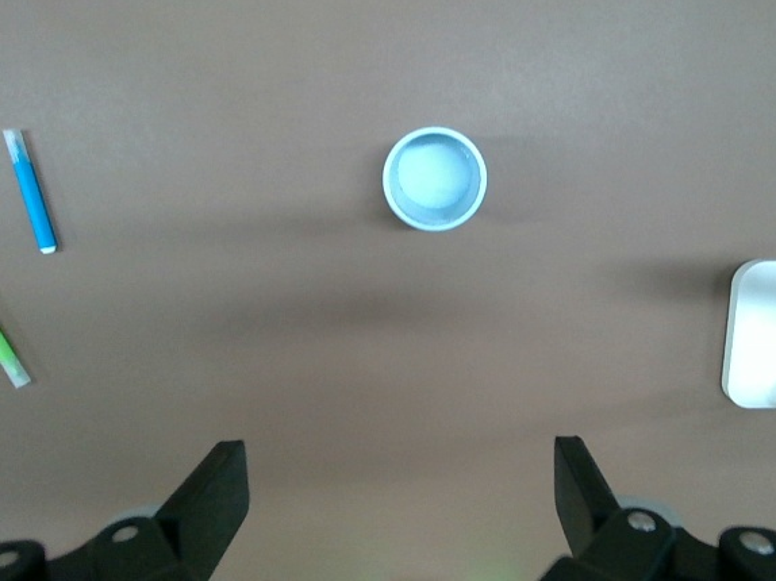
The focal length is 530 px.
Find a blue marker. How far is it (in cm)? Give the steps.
Pixel: (34, 203)
Edge pixels: (12, 130), (50, 253)
Size in the image = √((50 − 12)² + (253 − 130)²) = 129 px
Physical size ≈ 13.1 cm
Distance from the camera = focal length × physical size ÷ size in the image = 530 × 13.1 ÷ 129 = 53.8 cm
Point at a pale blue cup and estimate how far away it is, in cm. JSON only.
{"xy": [434, 179], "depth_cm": 54.2}
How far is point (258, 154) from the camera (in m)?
0.545
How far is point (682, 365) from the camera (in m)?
0.586
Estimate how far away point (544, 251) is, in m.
0.562
